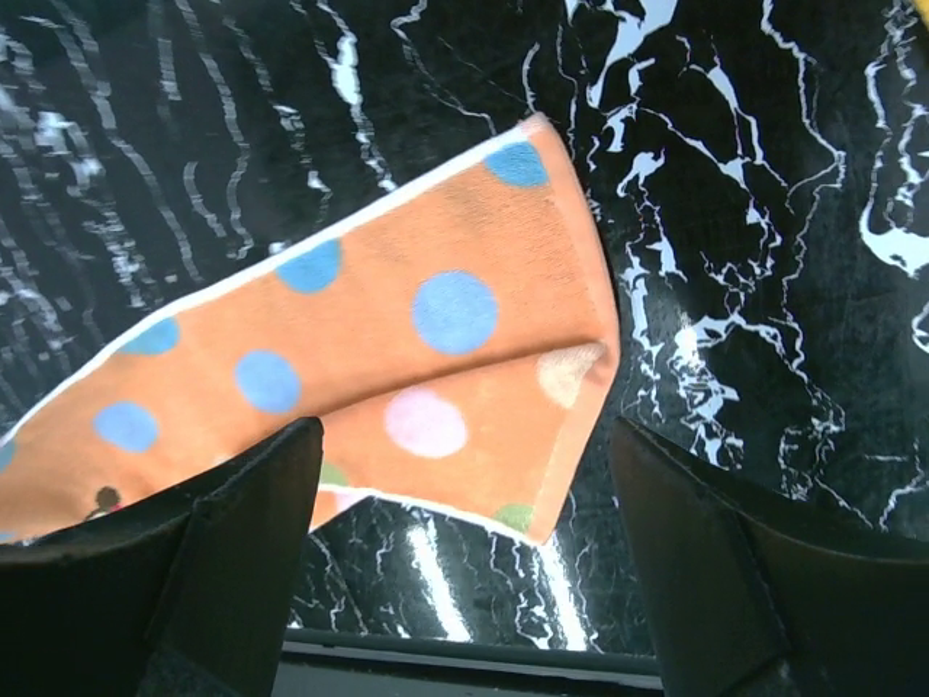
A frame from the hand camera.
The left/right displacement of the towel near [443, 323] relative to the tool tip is 0.4 inches to the left.
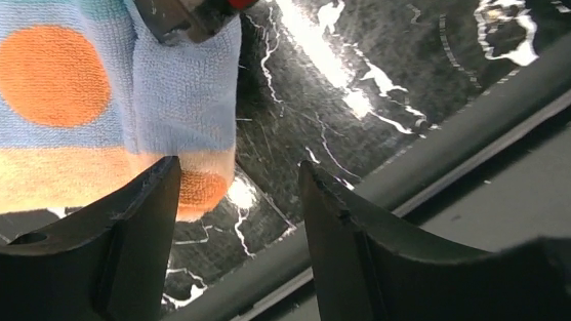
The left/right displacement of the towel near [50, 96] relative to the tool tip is 3.1 inches to the left.
